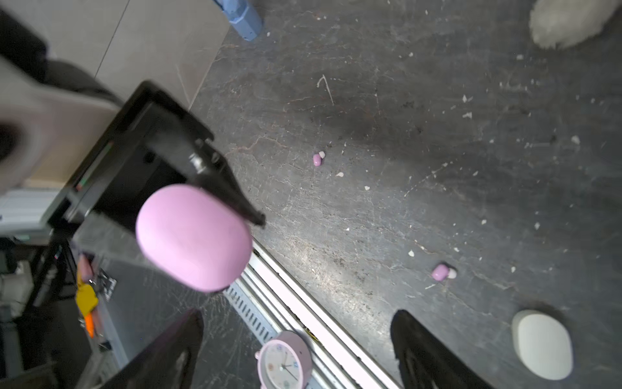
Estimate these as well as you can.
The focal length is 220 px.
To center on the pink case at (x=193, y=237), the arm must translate left.
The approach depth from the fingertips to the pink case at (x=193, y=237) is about 26 mm.
